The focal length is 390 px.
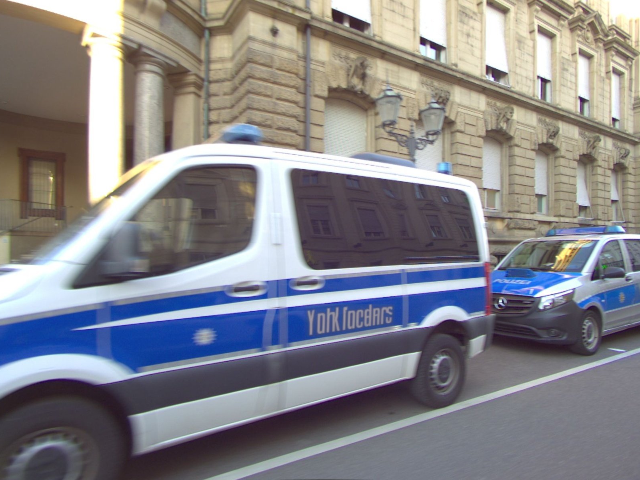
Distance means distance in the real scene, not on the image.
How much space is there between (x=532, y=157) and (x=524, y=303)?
541 inches

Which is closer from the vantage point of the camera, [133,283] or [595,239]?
[133,283]

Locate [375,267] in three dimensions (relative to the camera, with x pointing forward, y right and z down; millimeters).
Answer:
(3295, 464, 218)

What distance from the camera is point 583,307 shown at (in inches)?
231

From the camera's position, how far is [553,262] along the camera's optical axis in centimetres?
619

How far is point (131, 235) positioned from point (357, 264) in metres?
1.72

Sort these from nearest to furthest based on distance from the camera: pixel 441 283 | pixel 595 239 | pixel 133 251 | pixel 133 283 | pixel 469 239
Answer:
1. pixel 133 251
2. pixel 133 283
3. pixel 441 283
4. pixel 469 239
5. pixel 595 239

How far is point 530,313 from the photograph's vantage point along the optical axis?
5.93 m

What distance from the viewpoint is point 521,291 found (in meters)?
6.12

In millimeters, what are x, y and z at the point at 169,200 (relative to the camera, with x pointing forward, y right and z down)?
(2525, -960, -240)

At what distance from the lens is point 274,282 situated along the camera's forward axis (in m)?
2.88

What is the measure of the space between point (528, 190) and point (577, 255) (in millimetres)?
11473

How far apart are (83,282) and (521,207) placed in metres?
17.0

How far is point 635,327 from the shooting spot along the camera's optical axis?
762cm

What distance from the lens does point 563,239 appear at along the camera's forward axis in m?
7.07

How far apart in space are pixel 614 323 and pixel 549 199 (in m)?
13.1

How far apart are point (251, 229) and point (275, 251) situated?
23 cm

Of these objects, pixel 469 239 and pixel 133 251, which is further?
pixel 469 239

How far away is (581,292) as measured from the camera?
18.8 ft

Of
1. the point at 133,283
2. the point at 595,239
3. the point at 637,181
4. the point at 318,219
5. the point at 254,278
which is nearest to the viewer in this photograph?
the point at 133,283

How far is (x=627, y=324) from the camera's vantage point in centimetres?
807

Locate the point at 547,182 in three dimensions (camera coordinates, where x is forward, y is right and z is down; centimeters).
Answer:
(1788, 1038, -254)
